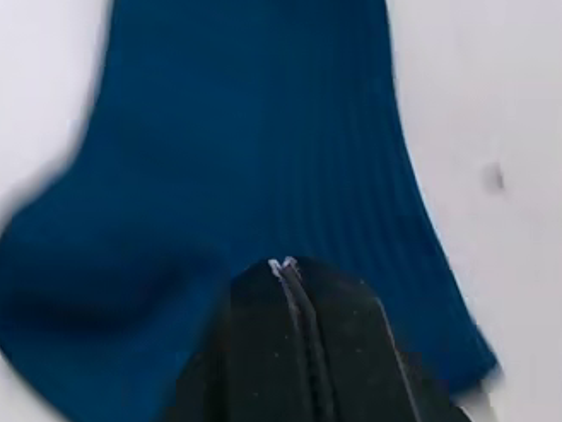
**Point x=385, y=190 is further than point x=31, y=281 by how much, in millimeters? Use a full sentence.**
Relative to point x=31, y=281, point x=385, y=190 is further back by 34 mm.

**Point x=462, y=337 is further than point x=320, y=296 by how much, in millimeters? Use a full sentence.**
Relative to point x=320, y=296, point x=462, y=337 is further back by 66 mm.

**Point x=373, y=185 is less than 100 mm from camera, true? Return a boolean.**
False

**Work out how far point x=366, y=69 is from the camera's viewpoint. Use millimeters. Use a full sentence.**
From the lens, point x=366, y=69 is about 180 mm away.

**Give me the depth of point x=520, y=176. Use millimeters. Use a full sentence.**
The distance from the camera to point x=520, y=176 comes out to 170 mm.

